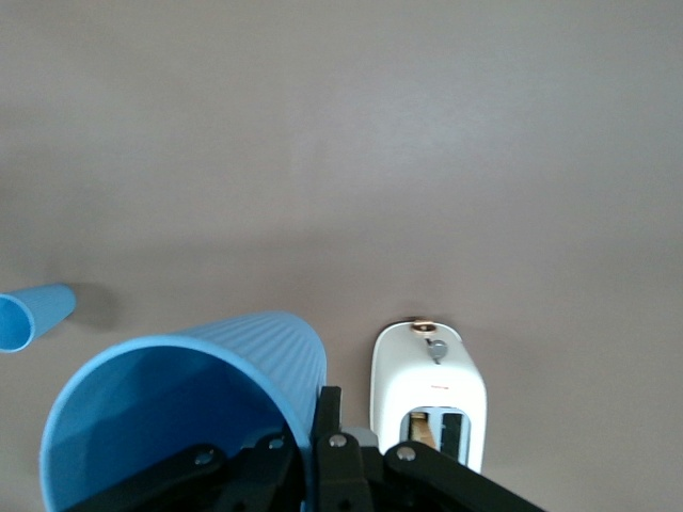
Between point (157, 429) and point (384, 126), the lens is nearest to point (157, 429).
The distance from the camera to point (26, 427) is 0.714 meters.
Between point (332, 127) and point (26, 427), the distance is 0.733 meters.
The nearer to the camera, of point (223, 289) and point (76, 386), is point (76, 386).
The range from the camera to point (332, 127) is 0.593 meters.
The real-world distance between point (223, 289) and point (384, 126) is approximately 0.348 meters.
